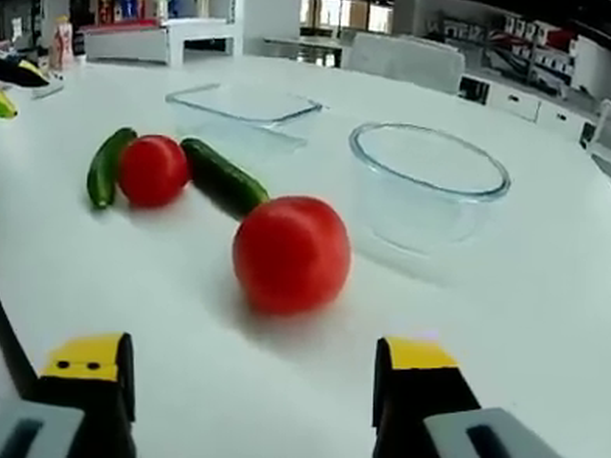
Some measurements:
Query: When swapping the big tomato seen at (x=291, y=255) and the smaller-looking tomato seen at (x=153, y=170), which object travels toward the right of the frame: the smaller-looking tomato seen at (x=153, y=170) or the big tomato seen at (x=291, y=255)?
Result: The smaller-looking tomato
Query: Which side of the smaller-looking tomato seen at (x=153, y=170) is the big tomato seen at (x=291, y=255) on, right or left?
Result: Right
